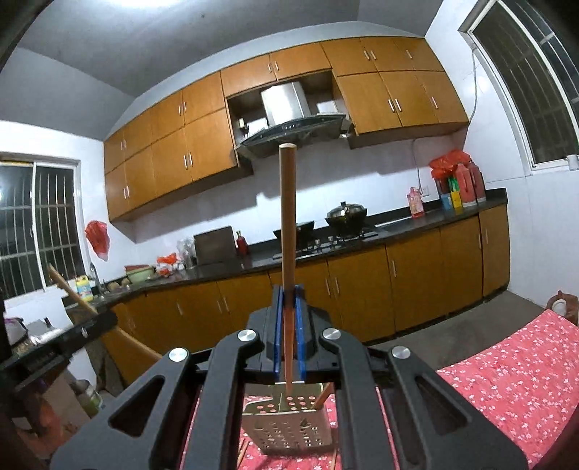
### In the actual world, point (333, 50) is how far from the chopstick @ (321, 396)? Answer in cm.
That's roughly 213.4 cm.

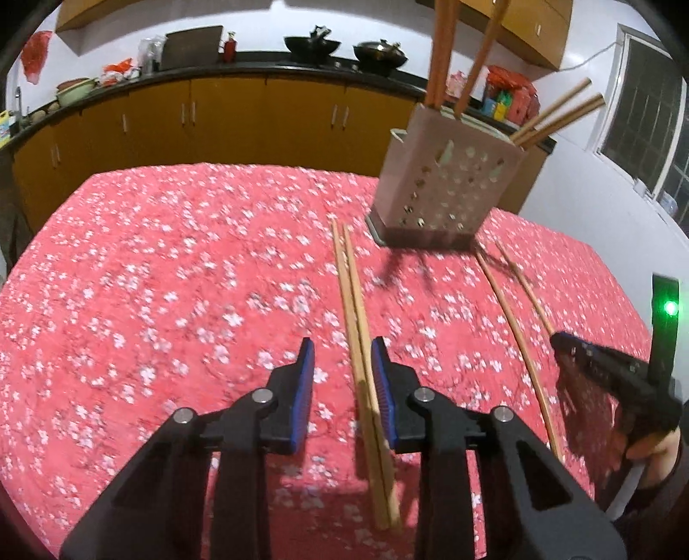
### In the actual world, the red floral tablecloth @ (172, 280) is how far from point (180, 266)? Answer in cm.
That's roughly 1.6 cm.

